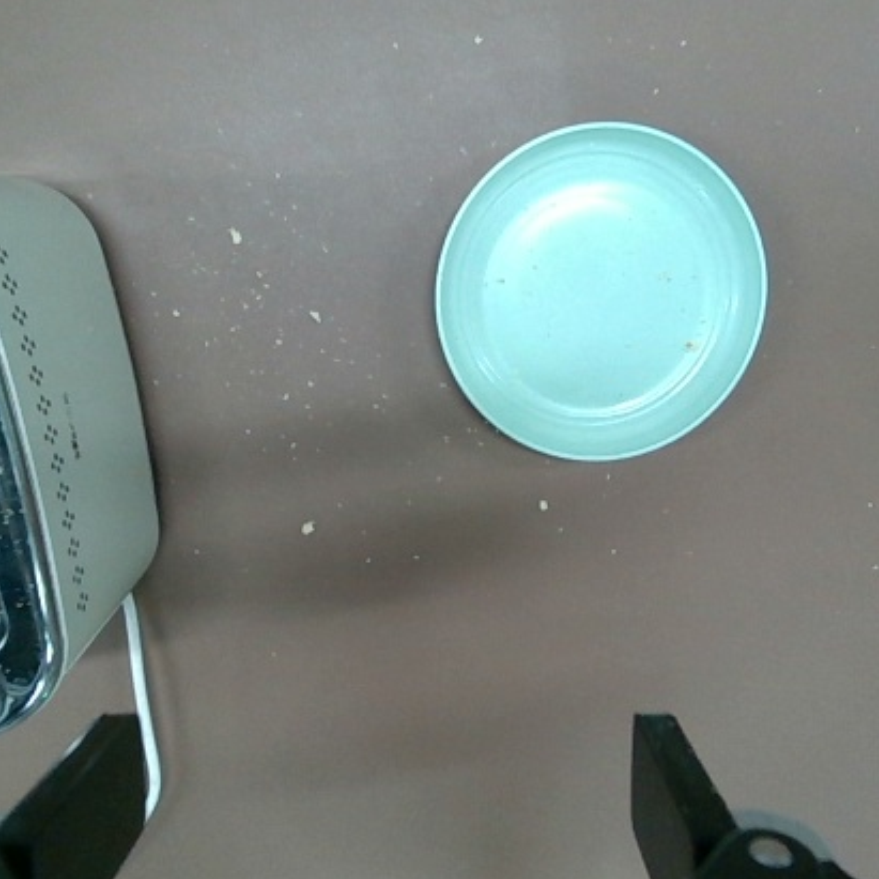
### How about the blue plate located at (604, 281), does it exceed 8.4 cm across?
yes

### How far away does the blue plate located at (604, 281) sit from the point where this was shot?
around 0.505 m

